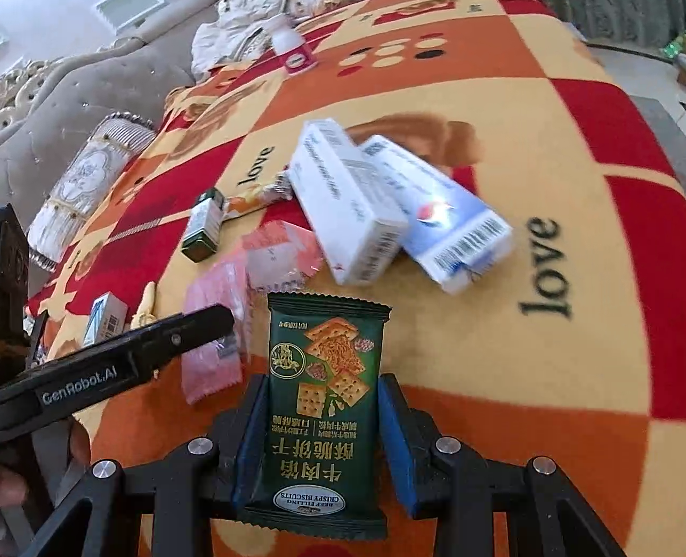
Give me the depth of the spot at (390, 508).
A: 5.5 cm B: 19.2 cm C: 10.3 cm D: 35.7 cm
C
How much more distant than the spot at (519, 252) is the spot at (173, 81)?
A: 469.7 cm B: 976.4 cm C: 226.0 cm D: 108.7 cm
D
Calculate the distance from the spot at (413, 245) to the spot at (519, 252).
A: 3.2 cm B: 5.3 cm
B
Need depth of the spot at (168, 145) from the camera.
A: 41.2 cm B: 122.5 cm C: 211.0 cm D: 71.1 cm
D
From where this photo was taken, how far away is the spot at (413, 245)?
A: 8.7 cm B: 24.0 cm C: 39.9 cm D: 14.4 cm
D
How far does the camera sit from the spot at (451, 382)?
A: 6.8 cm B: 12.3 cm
B
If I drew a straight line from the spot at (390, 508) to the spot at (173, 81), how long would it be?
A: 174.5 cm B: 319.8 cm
A
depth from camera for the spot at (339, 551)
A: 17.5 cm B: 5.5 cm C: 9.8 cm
C
